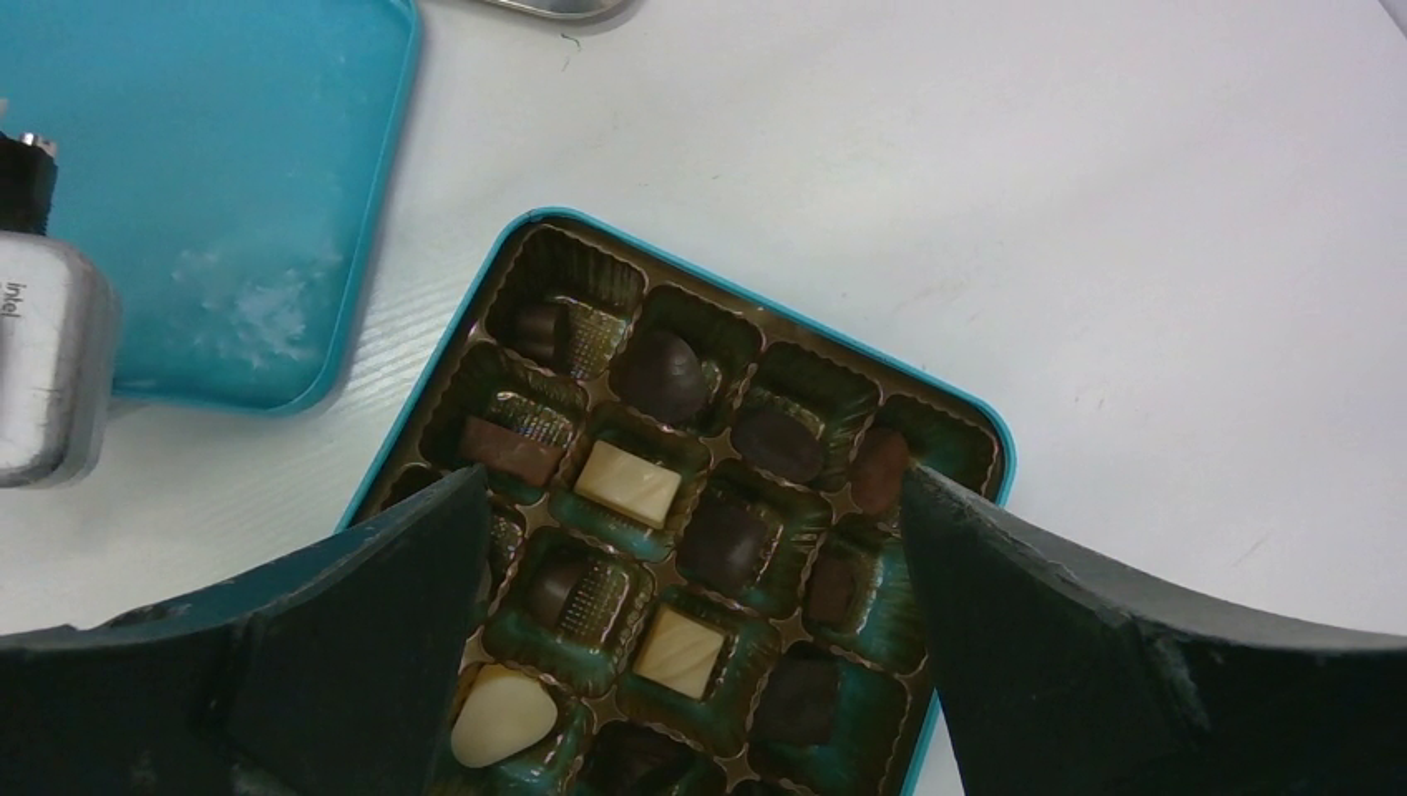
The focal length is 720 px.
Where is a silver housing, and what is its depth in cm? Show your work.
Pixel: (40, 355)
Edge pixels: (60, 241), (60, 481)
Size in the image = 481 - 241 = 240 px
True size ≈ 3.9 cm
Distance = focal length · true size / size in the image = 720 · 3.9 / 240 = 11.7 cm
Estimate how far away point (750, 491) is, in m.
0.243
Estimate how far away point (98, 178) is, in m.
0.265
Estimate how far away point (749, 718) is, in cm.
22.5
